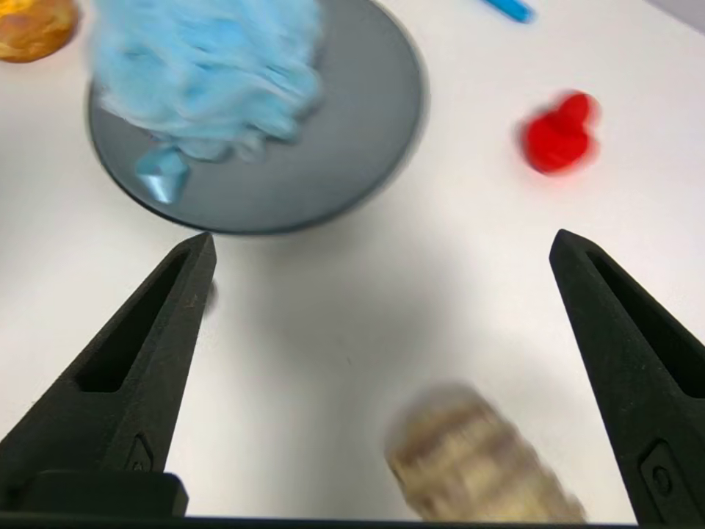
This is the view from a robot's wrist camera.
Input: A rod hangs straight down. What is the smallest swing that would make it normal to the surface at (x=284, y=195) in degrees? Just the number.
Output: 13
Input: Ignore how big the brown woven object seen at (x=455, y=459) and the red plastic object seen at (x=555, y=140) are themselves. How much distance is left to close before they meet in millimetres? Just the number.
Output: 168
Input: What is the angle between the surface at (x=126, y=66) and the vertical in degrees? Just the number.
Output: 50
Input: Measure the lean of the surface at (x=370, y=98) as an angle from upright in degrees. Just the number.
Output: 72
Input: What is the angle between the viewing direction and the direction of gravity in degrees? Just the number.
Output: 26
